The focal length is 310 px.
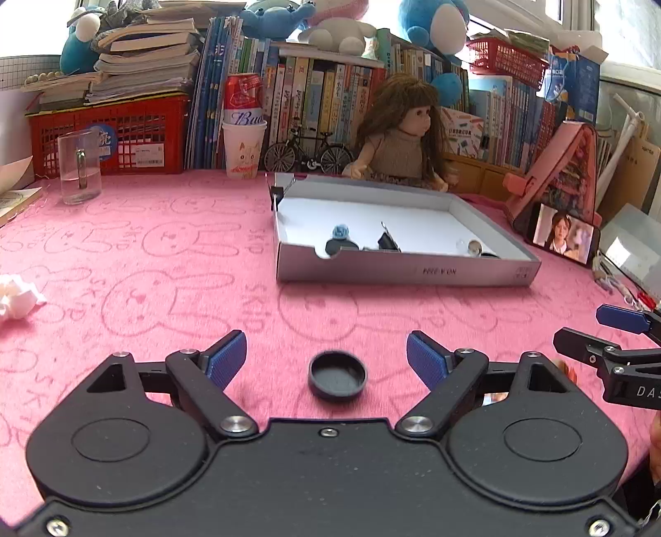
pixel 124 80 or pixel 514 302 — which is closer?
pixel 514 302

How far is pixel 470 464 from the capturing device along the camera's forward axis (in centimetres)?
4.4

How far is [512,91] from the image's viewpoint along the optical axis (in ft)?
1.851

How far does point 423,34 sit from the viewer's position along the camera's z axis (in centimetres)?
50.2

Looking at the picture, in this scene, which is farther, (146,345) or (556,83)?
(556,83)

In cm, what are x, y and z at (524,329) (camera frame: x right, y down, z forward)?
(18.6, 6.6, 24.5)

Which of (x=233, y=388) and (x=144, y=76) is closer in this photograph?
(x=233, y=388)

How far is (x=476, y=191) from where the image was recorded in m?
0.643

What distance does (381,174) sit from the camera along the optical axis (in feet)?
1.746

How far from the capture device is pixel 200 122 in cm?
49.4

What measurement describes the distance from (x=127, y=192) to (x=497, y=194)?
29.78 inches

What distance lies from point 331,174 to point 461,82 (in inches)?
14.04

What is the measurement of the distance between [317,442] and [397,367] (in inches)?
5.86

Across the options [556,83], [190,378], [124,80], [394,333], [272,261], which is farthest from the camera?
[556,83]

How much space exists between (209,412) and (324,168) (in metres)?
0.561

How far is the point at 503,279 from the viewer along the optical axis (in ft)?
0.991

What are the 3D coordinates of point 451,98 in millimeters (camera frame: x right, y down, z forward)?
(262, -345, 554)

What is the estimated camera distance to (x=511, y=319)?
0.847 feet

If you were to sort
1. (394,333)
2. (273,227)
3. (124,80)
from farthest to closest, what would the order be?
(124,80) → (273,227) → (394,333)

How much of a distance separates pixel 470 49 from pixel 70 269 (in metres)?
0.923

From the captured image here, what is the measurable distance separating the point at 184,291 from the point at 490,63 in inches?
31.07

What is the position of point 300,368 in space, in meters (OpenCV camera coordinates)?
(-0.017, 0.066, 0.180)

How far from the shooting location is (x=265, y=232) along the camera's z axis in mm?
334
